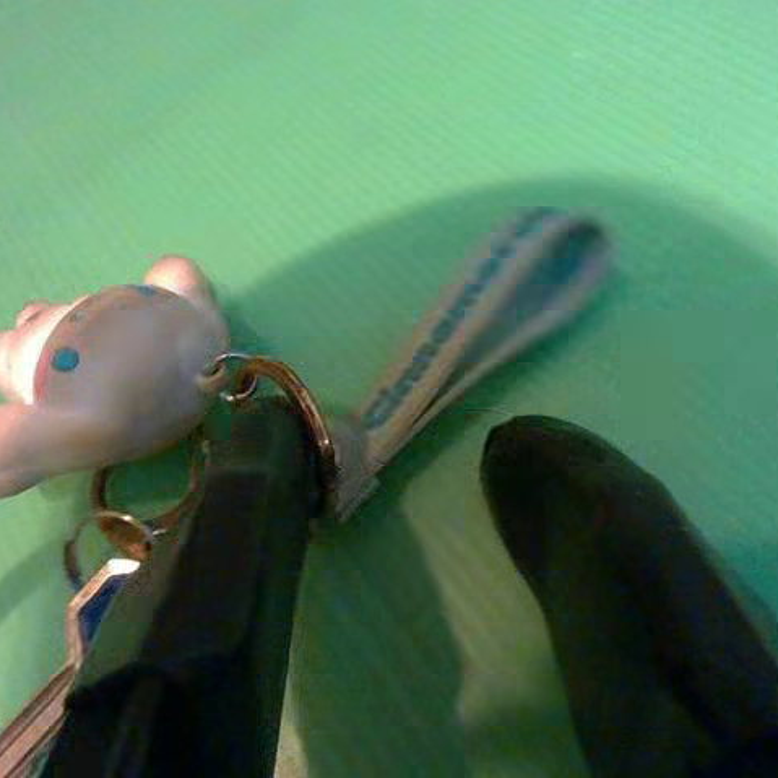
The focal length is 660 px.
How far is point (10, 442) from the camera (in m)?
0.096
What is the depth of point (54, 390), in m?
0.098
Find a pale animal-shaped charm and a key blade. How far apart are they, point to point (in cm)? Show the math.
Pale animal-shaped charm: pixel (86, 380), depth ≈ 9.8 cm
Key blade: pixel (38, 721), depth ≈ 10.1 cm
Offset across the image ≈ 5.3 cm
Depth offset = 10.1 - 9.8 = 0.3 cm
Distance = √(offset across the image² + depth offset²) = √(5.3² + 0.3²) = 5.3 cm
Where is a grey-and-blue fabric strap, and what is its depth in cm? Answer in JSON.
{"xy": [484, 315], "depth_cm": 10.5}
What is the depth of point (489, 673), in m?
0.088
